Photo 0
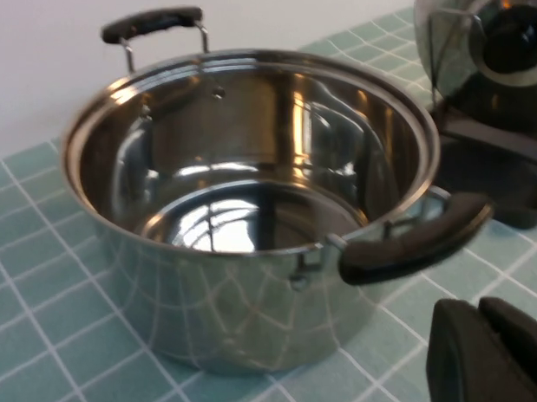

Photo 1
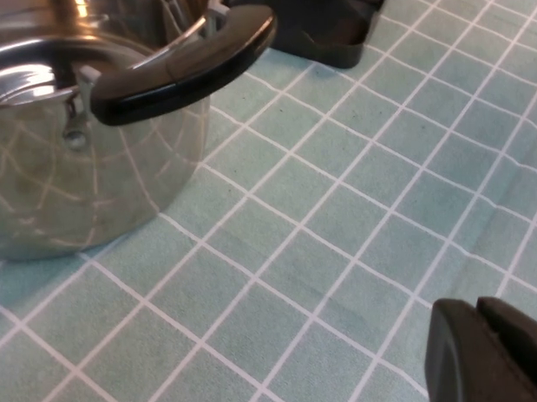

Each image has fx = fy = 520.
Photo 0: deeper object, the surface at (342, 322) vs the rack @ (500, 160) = rack @ (500, 160)
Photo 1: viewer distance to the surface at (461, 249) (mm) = 345
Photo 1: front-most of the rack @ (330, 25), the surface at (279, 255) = surface at (279, 255)
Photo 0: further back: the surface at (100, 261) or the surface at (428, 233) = surface at (100, 261)
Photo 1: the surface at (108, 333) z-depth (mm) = 290
